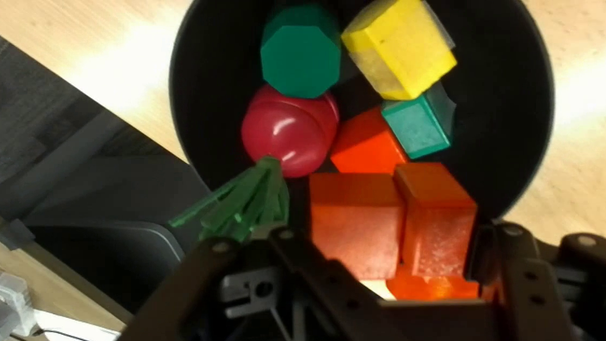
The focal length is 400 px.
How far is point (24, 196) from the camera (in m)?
0.857
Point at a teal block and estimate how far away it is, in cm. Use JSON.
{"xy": [418, 117], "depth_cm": 19.7}
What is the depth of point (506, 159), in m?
0.183
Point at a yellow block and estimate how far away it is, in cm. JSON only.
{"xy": [401, 55], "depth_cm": 17.9}
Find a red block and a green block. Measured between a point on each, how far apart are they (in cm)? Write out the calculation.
Red block: at (356, 208), depth ≈ 13.8 cm
Green block: at (301, 41), depth ≈ 18.7 cm
Gap in the image plane ≈ 8.0 cm
Depth gap = 18.7 - 13.8 = 4.9 cm
Distance = sqrt(gap in the image plane^2 + depth gap^2) = sqrt(8.0^2 + 4.9^2) = 9.4 cm
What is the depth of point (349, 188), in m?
0.150
